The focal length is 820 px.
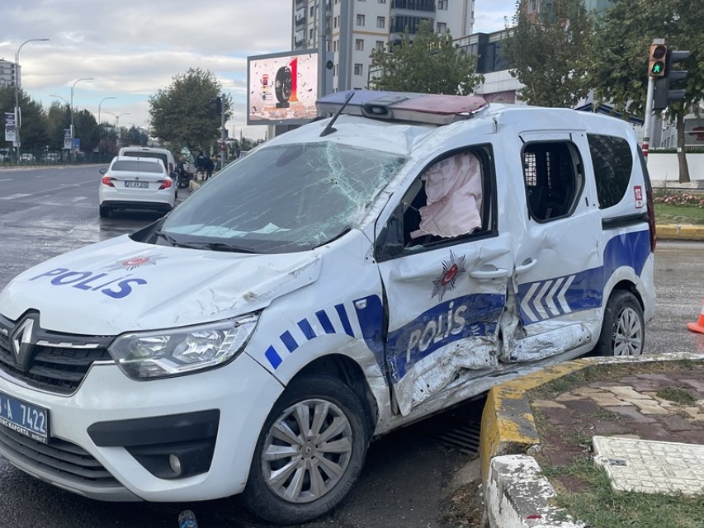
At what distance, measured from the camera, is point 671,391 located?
4734 millimetres

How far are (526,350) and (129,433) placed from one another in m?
2.56

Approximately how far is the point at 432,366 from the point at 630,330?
237 centimetres

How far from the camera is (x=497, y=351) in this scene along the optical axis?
4.58 metres

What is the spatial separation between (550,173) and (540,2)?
40220 mm

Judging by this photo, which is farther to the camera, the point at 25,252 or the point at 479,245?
the point at 25,252

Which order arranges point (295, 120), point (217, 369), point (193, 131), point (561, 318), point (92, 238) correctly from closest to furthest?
point (217, 369) < point (561, 318) < point (92, 238) < point (295, 120) < point (193, 131)

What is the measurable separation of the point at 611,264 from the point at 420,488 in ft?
7.79

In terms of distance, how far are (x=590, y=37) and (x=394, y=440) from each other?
2899cm

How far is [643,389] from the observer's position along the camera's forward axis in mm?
4790

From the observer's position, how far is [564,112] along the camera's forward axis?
5.37 meters

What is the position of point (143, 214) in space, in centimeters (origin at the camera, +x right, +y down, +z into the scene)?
(-515, -121, 2006)

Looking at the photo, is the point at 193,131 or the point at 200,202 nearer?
the point at 200,202

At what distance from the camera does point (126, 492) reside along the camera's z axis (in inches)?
125

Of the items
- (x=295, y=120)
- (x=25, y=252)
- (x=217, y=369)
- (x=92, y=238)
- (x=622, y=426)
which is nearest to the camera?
(x=217, y=369)

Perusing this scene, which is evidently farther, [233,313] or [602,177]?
[602,177]

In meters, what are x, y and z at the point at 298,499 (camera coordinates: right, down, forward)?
(-0.23, 1.00, 3.46)

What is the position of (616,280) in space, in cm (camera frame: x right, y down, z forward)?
(179, 11, 557)

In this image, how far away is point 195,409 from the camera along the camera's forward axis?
310 cm

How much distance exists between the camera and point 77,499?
145 inches

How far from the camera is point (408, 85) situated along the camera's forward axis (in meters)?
38.0

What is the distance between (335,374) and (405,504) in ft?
2.28

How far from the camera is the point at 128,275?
11.5ft
